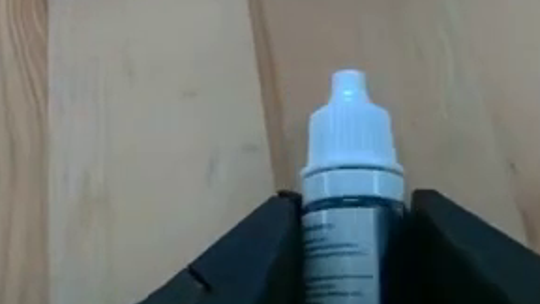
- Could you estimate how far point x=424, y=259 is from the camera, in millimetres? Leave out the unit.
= 94
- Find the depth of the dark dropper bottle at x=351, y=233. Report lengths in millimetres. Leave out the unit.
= 93
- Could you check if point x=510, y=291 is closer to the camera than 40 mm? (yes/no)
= No.
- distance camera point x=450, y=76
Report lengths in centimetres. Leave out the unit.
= 11.6
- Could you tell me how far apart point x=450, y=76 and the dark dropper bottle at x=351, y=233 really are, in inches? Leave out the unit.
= 1.7
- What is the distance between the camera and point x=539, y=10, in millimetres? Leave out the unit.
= 118
